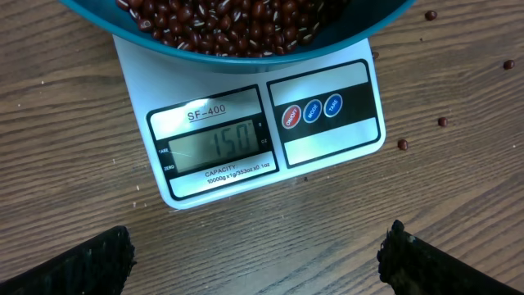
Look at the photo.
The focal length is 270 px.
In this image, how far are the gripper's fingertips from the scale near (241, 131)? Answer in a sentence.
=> From the fingertips, the distance to the scale near (241, 131) comes to 8.2 cm.
